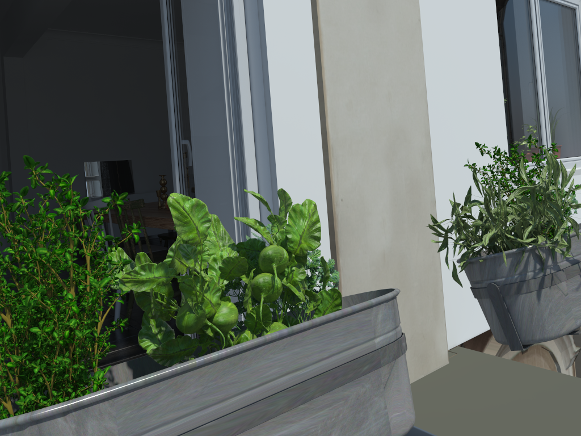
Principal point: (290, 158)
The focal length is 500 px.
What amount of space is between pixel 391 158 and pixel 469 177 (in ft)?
2.42

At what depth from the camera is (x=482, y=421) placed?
5.74ft

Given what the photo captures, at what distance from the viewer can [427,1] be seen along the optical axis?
249 centimetres

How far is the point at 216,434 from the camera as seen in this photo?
42cm

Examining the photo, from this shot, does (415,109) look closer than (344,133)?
No

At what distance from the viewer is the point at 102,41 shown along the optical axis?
293 inches

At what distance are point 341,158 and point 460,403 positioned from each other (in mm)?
1030

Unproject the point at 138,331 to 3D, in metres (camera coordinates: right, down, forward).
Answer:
(-0.94, 1.07, 3.09)

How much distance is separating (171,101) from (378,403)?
199cm

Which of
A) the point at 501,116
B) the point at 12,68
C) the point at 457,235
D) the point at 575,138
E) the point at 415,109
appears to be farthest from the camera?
the point at 12,68

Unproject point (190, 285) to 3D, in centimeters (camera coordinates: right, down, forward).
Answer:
(-10, 12, 49)

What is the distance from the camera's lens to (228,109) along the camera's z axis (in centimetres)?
196

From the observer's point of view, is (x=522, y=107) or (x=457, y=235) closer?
(x=457, y=235)

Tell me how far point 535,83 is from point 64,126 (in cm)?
606

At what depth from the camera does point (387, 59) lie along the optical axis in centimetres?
212

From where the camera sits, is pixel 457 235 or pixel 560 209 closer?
pixel 560 209

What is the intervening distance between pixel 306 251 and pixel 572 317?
544 mm

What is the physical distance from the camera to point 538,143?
342 centimetres

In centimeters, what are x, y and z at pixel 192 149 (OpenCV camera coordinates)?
(-280, -27, 1423)

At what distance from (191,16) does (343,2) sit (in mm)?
13534

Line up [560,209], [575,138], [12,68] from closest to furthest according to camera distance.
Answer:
1. [560,209]
2. [575,138]
3. [12,68]

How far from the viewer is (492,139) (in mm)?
2788

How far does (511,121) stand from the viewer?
10.5ft
